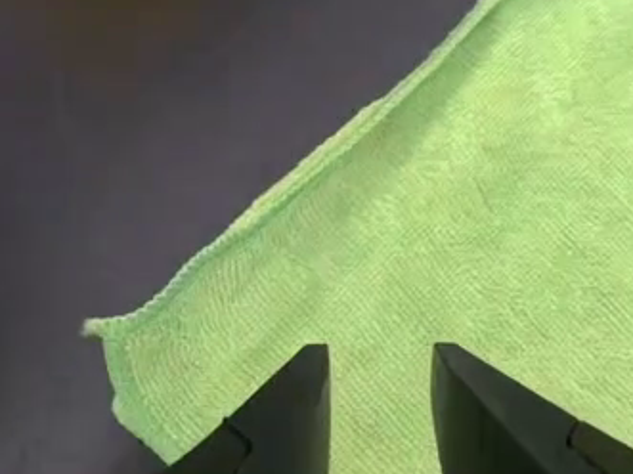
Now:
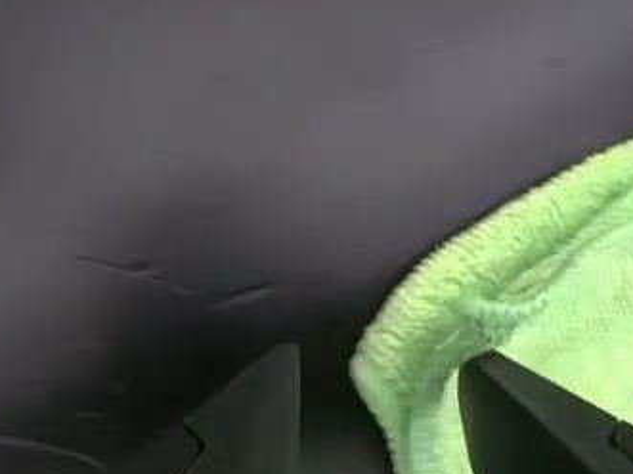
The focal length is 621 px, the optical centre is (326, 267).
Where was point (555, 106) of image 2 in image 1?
[226, 77]
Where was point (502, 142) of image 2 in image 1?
[193, 116]
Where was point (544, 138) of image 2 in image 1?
[225, 102]
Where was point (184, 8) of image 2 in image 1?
out of view
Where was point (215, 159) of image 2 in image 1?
out of view
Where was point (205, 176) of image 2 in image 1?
out of view
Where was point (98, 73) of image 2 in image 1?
out of view
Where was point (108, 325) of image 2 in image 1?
out of view
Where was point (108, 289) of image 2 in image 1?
out of view
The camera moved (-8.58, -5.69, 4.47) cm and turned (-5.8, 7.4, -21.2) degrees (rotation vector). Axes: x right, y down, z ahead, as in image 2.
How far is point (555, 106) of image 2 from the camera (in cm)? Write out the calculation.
In image 1: (226, 77)
Lens distortion: small
Corrected for the turn = (226, 77) rotated by (5.8, -7.4, 21.2) degrees = (231, -39)
Disparity in x = 231 - 555 = -324 px
Pixels from centre = 231 - 326 = -95 px
Depth = (focal length * move right - pixels from centre * move ahead) / disparity = (621 * (-8.58) - (-95) * 4.47) / (-324) = (-5328.18 - (-424.65)) / (-324) = -4903.53 / (-324) = 15.1 cm
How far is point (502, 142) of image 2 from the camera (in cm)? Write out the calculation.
In image 1: (193, 116)
Lens distortion: small
Corrected for the turn = (193, 116) rotated by (5.8, -7.4, 21.2) degrees = (183, -13)
Disparity in x = 183 - 502 = -319 px
Pixels from centre = 183 - 326 = -143 px
Depth = (focal length * move right - pixels from centre * move ahead) / disparity = (621 * (-8.58) - (-143) * 4.47) / (-319) = (-5328.18 - (-639.21)) / (-319) = -4688.97 / (-319) = 14.7 cm
